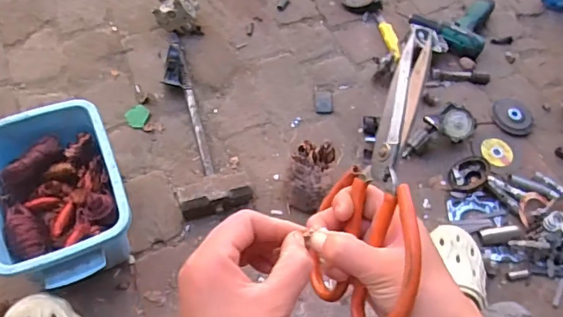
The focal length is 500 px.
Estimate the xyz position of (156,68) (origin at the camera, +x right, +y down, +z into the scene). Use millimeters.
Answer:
(-262, -189, 1049)

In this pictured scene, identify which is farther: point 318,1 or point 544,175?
point 318,1

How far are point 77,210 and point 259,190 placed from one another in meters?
0.310

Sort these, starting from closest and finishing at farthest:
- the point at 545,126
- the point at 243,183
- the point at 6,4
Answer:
the point at 243,183 < the point at 545,126 < the point at 6,4

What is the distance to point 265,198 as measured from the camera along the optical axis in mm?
917

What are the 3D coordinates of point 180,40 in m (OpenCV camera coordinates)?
(-0.219, -0.256, 1.083)

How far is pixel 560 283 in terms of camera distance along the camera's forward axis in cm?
85.8

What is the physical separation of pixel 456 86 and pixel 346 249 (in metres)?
0.836

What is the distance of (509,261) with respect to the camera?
873 mm

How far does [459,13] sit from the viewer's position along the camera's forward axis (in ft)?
3.737

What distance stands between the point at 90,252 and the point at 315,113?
19.51 inches

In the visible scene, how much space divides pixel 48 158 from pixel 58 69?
304mm

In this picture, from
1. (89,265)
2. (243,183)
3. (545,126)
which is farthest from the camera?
(545,126)

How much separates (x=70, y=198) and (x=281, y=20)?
1.952ft

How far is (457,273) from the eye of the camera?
801mm

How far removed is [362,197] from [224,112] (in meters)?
0.686

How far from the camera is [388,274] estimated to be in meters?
0.313

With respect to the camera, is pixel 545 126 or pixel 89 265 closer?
pixel 89 265

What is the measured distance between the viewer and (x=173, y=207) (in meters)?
0.914

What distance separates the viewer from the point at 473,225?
35.65 inches

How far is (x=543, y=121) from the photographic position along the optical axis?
1002 mm

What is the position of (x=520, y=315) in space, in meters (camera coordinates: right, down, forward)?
(0.276, 0.181, 0.581)

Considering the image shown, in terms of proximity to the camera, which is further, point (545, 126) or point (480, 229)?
point (545, 126)
